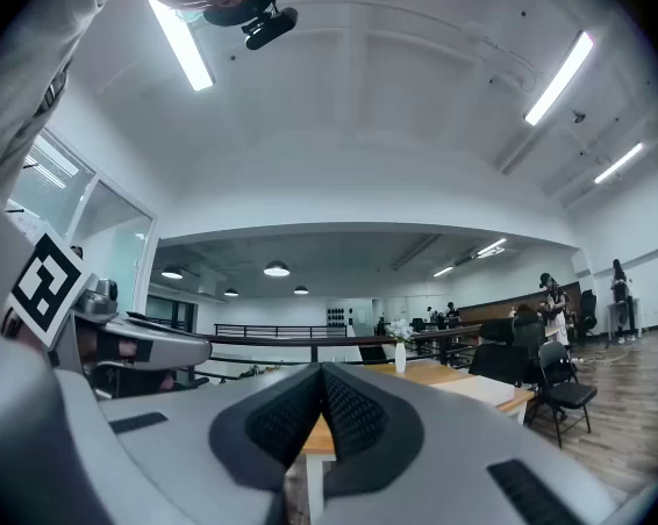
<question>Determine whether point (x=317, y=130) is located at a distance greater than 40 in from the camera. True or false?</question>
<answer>true</answer>
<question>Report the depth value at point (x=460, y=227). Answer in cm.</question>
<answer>around 190.3 cm</answer>
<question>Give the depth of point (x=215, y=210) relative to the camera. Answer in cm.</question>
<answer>around 179.5 cm</answer>
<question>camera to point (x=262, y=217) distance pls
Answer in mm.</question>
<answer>around 1788 mm</answer>
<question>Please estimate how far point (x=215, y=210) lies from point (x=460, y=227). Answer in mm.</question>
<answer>around 2954 mm</answer>
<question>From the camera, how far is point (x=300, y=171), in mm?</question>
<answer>around 1904 mm</answer>
